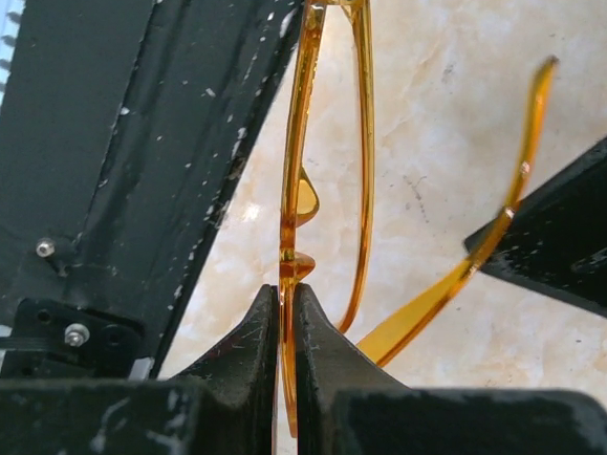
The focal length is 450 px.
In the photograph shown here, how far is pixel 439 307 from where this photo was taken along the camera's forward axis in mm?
286

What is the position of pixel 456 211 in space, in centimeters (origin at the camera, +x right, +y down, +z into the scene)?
(8.9, -0.9, 26.3)

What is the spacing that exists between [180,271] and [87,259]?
0.167 ft

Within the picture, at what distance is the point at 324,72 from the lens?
0.23 metres

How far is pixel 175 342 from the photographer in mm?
278

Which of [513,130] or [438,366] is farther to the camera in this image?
[438,366]

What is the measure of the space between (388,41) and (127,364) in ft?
0.77

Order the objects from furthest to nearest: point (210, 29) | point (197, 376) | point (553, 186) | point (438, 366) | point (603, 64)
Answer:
point (438, 366) > point (603, 64) > point (210, 29) > point (553, 186) > point (197, 376)

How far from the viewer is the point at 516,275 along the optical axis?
13.7cm

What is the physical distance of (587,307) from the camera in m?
0.12

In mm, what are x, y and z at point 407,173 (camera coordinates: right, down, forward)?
(58, -30, 254)

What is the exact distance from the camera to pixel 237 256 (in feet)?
0.86

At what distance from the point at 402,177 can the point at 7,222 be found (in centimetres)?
21.4

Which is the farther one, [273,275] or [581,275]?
[273,275]

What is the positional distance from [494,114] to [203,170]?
0.16 meters

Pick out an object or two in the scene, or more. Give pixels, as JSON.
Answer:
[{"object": "sunglasses", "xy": [301, 198]}]

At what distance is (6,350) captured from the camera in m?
0.26

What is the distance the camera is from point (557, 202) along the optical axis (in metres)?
0.12
